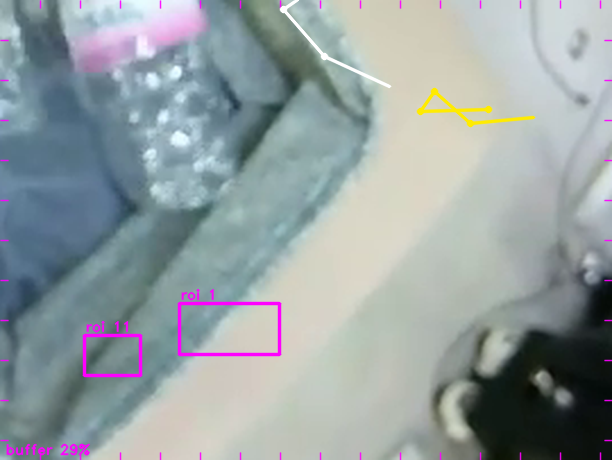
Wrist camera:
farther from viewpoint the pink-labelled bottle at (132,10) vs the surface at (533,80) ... the surface at (533,80)
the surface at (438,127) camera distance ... 48 cm
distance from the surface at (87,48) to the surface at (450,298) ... 144 cm
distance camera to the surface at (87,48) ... 32 cm
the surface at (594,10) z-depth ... 187 cm
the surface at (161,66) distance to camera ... 33 cm
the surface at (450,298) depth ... 169 cm
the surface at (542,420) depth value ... 150 cm
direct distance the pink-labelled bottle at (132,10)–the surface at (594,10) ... 178 cm
